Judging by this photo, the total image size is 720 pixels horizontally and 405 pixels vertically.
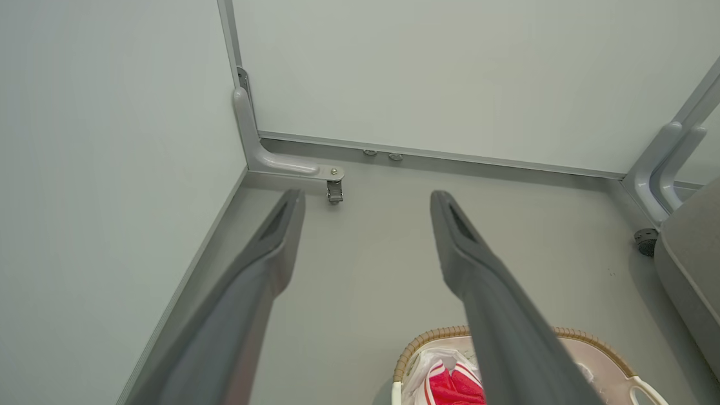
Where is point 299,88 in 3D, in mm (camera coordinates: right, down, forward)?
(-130, -249, 663)

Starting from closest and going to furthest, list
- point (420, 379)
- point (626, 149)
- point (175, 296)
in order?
point (420, 379) → point (175, 296) → point (626, 149)

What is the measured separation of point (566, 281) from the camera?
627 mm

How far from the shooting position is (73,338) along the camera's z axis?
0.288 metres

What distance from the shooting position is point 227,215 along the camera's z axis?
2.212 feet

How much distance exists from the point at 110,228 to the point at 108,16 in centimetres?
20.5

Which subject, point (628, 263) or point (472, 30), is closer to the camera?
point (472, 30)

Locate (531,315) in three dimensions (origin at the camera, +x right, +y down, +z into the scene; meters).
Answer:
(0.036, 0.024, 0.067)

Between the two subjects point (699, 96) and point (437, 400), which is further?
point (699, 96)

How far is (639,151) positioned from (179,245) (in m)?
0.973

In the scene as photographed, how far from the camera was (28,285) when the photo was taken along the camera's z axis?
0.236 m

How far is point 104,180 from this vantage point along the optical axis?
0.978ft

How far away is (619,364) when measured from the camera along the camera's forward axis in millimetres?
377

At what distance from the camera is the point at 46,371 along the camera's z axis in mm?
261

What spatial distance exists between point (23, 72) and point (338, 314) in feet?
1.617

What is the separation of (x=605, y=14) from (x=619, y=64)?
0.111 m

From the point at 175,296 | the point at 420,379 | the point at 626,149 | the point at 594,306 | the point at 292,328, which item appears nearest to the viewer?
the point at 420,379

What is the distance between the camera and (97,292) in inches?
12.23

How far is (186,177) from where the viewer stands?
0.443 meters

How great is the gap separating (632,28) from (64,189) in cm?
85.4

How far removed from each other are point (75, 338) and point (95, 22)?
0.954 ft

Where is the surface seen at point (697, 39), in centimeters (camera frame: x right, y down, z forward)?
(63.0, -30.2, 53.3)

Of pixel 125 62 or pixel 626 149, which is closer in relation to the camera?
pixel 125 62
